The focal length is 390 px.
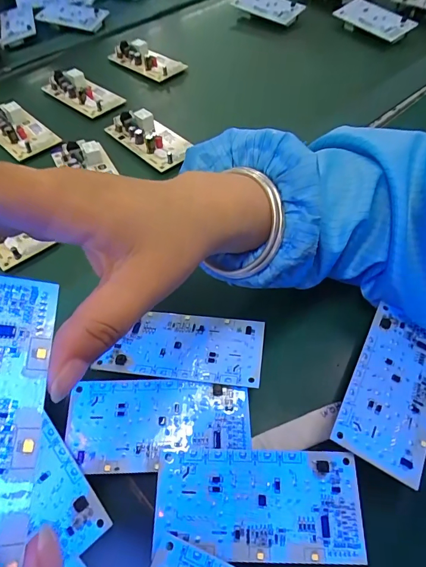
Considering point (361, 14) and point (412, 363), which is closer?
point (412, 363)

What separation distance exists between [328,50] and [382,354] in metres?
0.597

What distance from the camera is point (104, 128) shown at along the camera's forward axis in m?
0.457

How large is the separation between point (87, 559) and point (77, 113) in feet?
1.516

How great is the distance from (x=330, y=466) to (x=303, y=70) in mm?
739

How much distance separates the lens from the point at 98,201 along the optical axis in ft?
0.445

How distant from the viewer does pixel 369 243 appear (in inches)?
10.79

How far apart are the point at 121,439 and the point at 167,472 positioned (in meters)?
0.035

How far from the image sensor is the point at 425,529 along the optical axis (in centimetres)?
24.9

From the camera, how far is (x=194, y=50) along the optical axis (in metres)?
0.815

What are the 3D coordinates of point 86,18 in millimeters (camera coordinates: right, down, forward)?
(-194, -409, 593)

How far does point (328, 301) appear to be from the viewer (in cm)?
31.2

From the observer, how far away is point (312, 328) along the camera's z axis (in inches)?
12.13

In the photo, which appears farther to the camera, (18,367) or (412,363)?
(412,363)

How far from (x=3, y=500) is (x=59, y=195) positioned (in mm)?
92

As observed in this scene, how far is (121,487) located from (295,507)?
10.1 cm

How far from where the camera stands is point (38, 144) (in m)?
0.431

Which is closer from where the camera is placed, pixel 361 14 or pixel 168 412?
pixel 168 412

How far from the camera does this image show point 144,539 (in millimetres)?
211

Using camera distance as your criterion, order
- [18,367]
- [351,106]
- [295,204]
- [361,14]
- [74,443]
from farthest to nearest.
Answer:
[351,106]
[361,14]
[74,443]
[295,204]
[18,367]

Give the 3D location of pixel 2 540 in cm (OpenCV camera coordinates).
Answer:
(-5.6, 6.9, 10.3)

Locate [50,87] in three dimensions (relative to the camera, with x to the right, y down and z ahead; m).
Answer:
(-0.212, -0.256, 0.502)

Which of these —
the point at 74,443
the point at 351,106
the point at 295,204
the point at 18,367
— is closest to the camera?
the point at 18,367
